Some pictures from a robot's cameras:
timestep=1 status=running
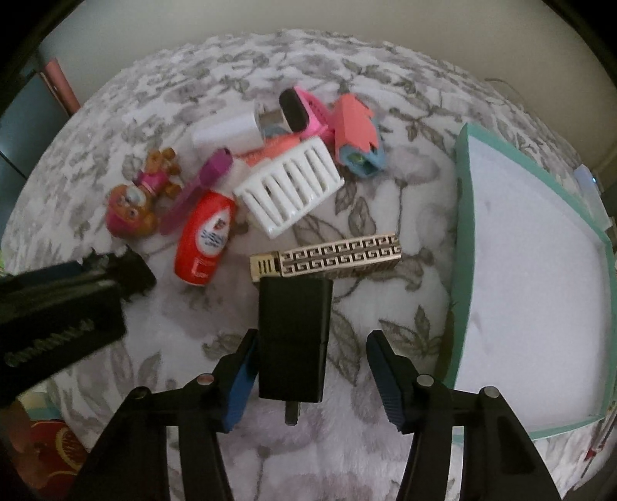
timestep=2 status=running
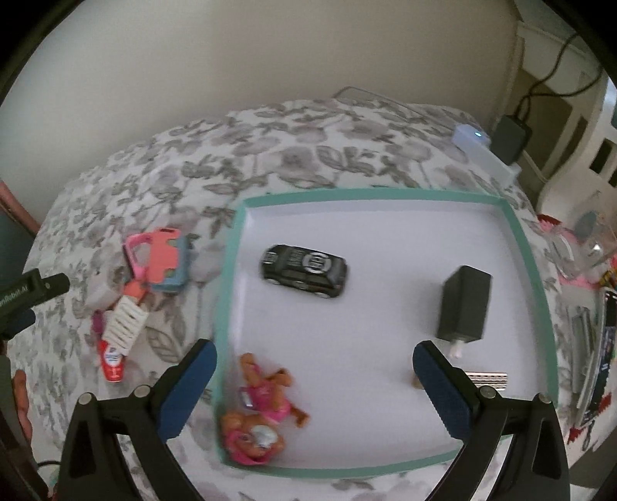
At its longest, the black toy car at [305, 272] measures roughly 0.07 metres.
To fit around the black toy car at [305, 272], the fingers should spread 0.03 metres.
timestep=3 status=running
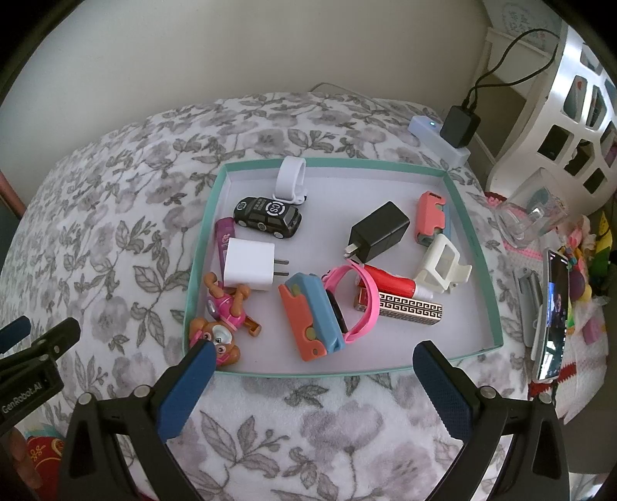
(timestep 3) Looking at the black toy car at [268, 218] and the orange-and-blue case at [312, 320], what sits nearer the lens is the orange-and-blue case.
